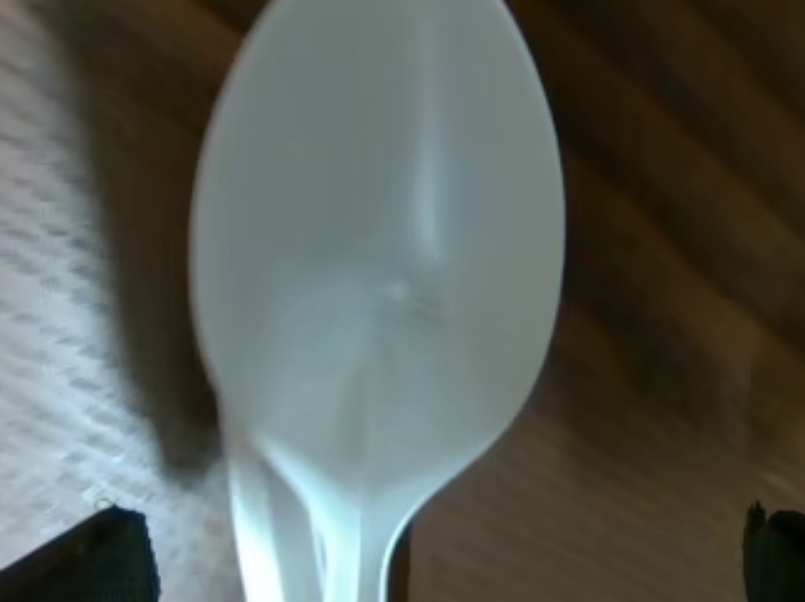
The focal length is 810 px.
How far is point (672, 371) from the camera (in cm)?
10.1
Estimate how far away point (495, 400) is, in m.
0.091
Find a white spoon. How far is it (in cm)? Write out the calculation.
Pixel: (376, 191)
Edge pixels: (196, 319), (554, 319)
Size in the image = 554 - 196 = 358 px
Actual size ~ 3.9 cm
Depth = focal length * actual size / size in the image = 810 * 3.9 / 358 = 8.8 cm
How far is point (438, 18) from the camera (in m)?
0.077
